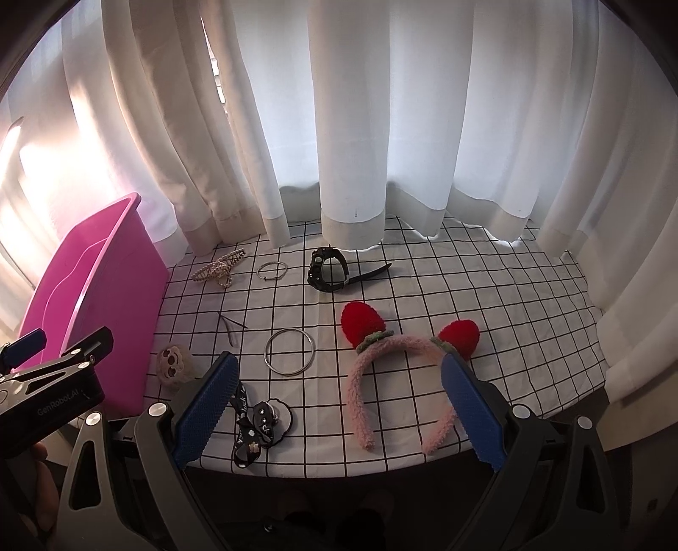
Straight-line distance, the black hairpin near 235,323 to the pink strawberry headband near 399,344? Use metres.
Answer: Roughly 0.247 metres in a straight line.
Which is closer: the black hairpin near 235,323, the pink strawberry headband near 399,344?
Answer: The pink strawberry headband is nearer the lens.
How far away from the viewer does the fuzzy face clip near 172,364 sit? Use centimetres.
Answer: I'd say 30.2 centimetres.
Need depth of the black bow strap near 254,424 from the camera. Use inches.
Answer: Looks like 11.4 inches.
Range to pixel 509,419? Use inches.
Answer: Pixel 509,419 sits about 2.4 inches away.
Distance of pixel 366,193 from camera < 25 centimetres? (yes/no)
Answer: no
